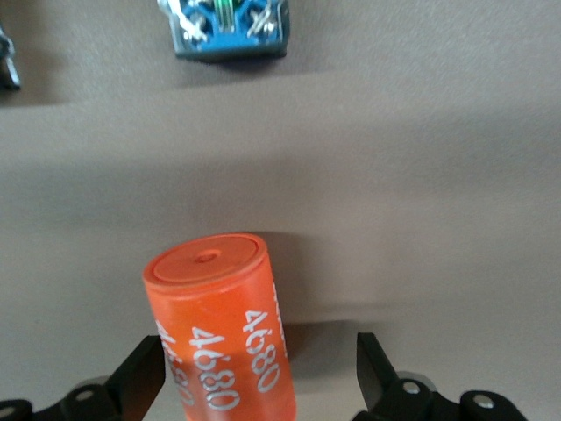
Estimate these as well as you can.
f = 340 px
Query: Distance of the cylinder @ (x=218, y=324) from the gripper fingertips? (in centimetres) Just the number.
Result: 6.0
